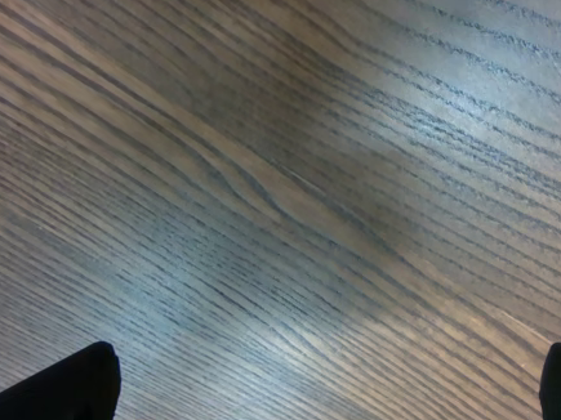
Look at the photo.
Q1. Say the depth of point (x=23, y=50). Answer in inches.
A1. Around 6.0 inches.

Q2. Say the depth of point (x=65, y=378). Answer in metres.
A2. Approximately 0.081 metres.

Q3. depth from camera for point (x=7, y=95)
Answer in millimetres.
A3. 158 millimetres or so.

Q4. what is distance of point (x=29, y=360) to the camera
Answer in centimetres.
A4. I'd estimate 19.4 centimetres.

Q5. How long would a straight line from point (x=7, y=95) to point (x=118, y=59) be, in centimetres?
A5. Around 4.3 centimetres.

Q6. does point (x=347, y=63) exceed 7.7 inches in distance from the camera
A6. No.

